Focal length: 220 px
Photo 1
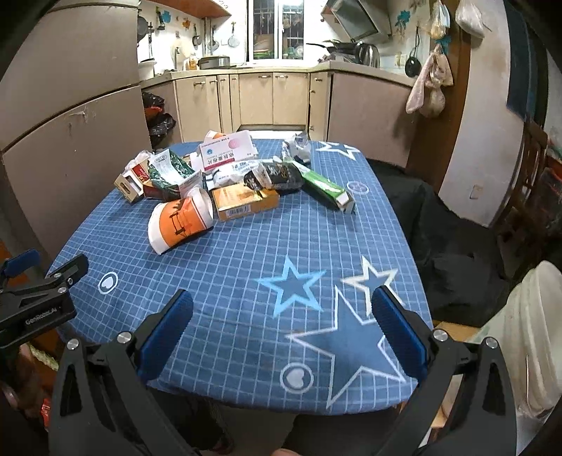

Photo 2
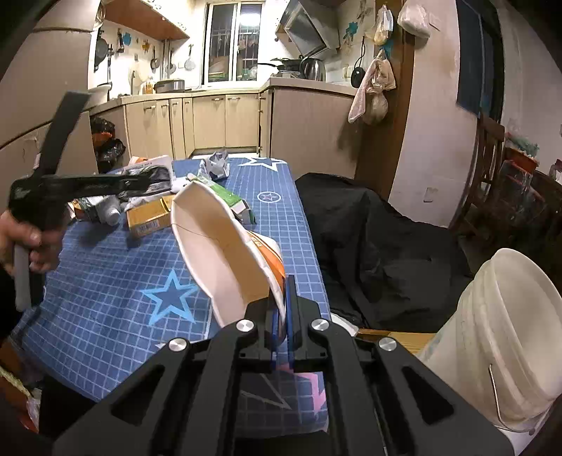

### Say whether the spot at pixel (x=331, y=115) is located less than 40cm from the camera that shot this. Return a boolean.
false

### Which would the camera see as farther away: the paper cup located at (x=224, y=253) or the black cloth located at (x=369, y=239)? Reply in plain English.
Looks like the black cloth.

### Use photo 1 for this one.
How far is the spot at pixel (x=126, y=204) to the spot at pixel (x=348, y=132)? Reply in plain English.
It comes to 105.4cm.

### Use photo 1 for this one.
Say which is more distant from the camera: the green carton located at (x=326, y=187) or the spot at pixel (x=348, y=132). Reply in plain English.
I think the spot at pixel (x=348, y=132).

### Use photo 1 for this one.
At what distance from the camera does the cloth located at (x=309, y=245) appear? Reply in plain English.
26.5cm or so.

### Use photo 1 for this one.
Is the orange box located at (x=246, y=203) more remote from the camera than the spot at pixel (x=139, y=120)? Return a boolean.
false

